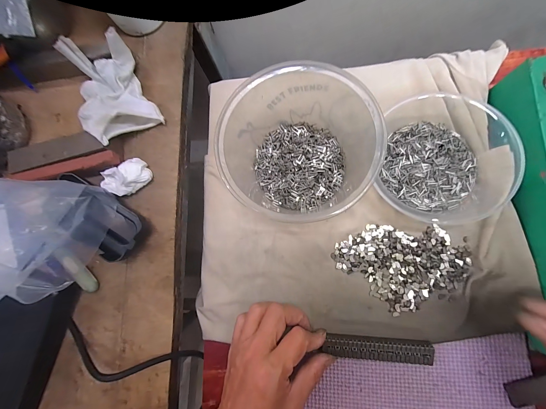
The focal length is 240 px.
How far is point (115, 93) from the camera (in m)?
0.23
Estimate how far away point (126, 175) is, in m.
0.23
